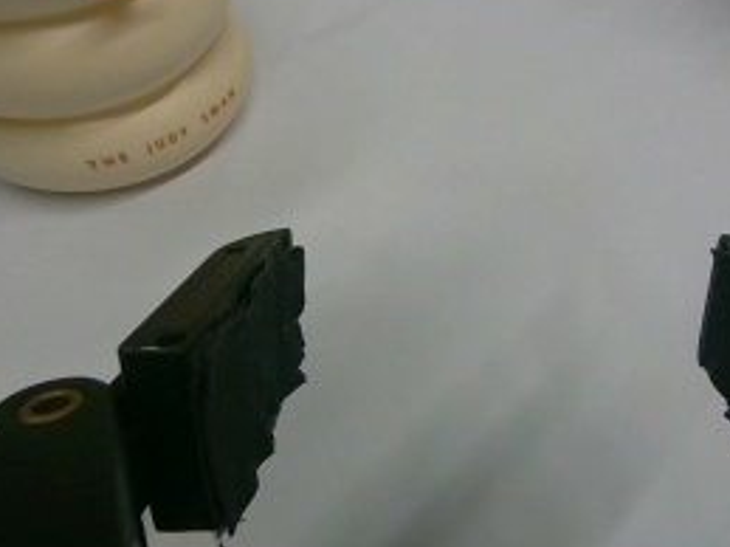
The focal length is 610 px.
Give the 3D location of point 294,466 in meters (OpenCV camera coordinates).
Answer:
(-0.018, 0.052, 0.171)

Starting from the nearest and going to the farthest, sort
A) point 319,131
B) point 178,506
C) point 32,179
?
point 178,506 → point 32,179 → point 319,131

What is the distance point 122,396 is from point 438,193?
16.0cm

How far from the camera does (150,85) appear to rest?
191 millimetres

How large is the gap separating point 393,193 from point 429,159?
0.021m

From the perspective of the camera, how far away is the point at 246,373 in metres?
0.082

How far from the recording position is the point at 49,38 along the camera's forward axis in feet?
0.556

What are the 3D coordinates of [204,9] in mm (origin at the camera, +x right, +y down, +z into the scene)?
(-48, -80, 190)

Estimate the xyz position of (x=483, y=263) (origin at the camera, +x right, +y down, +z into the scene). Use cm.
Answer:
(4.0, -0.3, 20.2)

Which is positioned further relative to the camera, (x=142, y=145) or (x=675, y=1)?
(x=675, y=1)

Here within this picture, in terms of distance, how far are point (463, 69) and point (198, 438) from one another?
0.216m

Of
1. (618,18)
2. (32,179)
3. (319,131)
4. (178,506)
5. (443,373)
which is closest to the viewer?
(178,506)

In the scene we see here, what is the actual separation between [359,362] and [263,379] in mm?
100

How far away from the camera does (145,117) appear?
0.198m

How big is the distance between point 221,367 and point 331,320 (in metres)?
0.118

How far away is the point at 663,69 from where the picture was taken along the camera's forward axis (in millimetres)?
250

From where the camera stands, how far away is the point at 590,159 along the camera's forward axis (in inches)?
8.84

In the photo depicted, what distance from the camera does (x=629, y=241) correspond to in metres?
0.205

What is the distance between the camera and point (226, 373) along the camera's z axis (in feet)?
0.251

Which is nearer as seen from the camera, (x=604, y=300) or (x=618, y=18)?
(x=604, y=300)

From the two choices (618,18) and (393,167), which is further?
(618,18)

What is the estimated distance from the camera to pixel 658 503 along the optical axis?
16.0 centimetres

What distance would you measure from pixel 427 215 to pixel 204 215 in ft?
0.248
